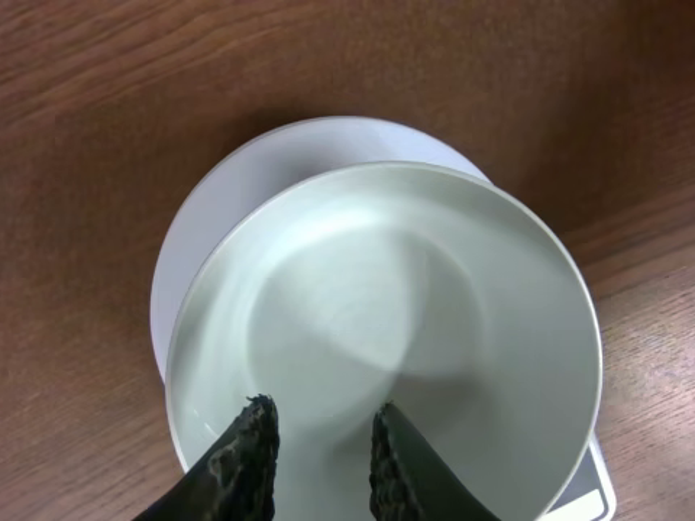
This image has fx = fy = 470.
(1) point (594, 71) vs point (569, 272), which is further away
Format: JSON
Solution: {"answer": "point (594, 71)"}
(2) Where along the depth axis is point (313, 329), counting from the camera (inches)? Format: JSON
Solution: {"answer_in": 6.7}
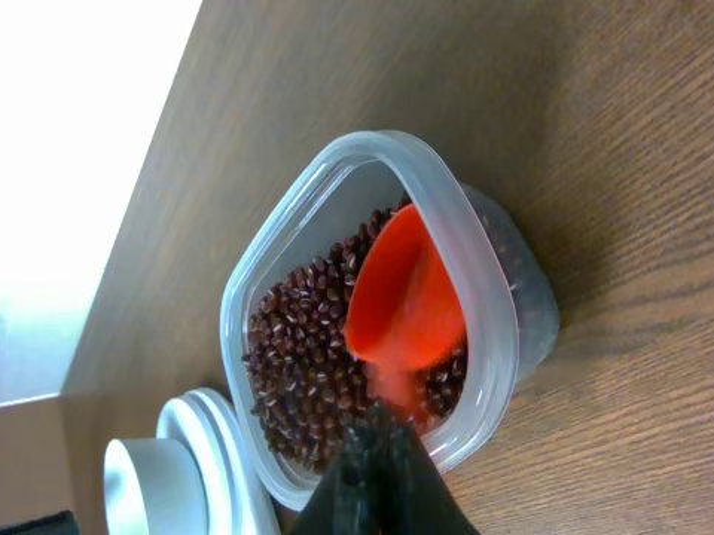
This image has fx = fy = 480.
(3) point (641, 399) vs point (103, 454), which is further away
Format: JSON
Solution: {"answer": "point (103, 454)"}
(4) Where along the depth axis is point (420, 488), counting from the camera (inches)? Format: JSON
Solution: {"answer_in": 2.6}
